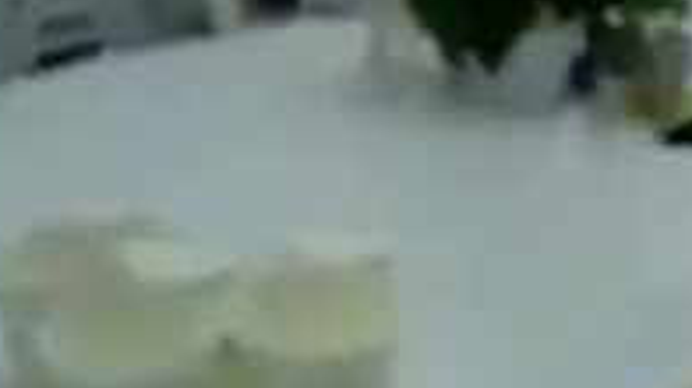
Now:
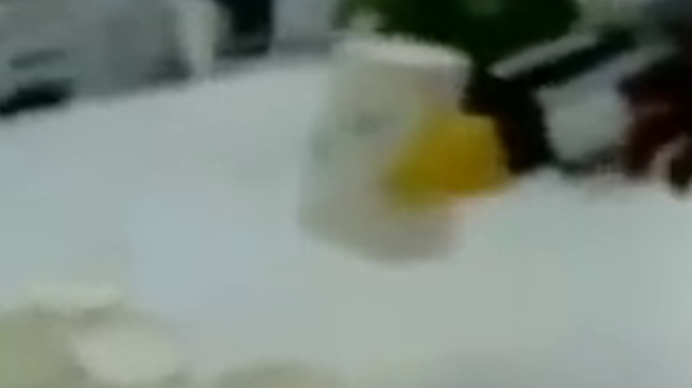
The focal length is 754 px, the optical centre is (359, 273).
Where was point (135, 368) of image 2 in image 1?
[180, 268]
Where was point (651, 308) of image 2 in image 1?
[683, 236]
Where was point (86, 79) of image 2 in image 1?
[113, 39]
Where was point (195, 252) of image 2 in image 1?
[231, 185]
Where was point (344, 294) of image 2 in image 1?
[379, 221]
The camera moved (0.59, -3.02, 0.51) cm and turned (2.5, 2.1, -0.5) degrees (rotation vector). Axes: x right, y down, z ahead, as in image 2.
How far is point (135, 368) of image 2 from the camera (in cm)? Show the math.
Same point in image 1: (180, 268)
Lens distortion: too large to triangulate
Estimated depth ~ 31.5 cm
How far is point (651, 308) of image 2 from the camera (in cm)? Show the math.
Same point in image 1: (683, 236)
Lens distortion: too large to triangulate
Estimated depth ~ 56.9 cm
